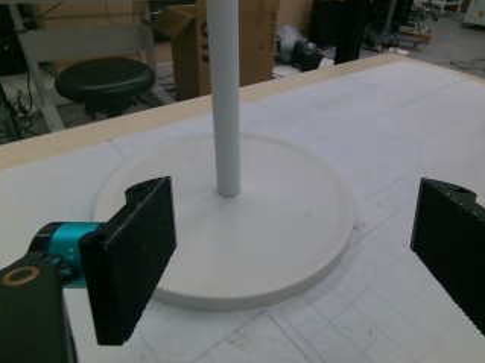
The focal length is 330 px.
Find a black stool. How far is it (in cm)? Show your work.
Position in the image: (105, 82)
Endpoints: (57, 91), (152, 84)
Apparent size = sqrt((152 - 57)^2 + (91 - 84)^2) = 95 px
Physical size ≈ 28.7 cm
Distance from the camera = focal length * physical size / apparent size = 330 * 28.7 / 95 = 99.7 cm
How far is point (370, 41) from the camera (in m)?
3.032
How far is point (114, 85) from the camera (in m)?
1.015
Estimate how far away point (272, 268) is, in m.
0.212
